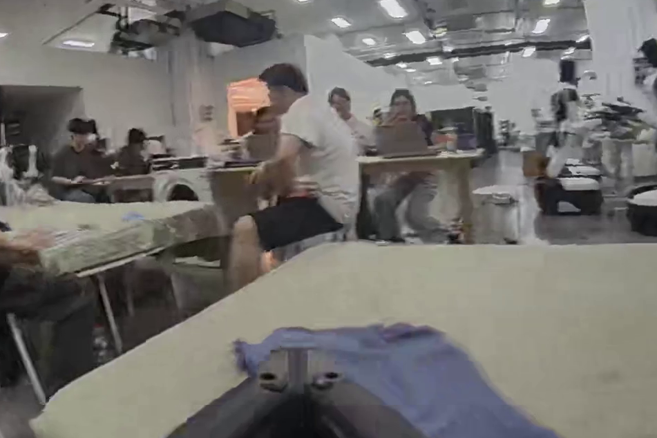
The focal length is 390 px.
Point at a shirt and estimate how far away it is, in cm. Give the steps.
Position in the image: (326, 163)
Endpoints: (304, 96), (348, 221)
Size in the image = √((348 − 304)² + (221 − 96)²) = 133 px
Real size ≈ 61.0 cm
Distance = focal length × real size / size in the image = 390 × 61.0 / 133 = 178.9 cm
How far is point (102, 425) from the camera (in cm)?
48.4
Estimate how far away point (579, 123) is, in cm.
306.8
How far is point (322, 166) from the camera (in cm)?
177.4
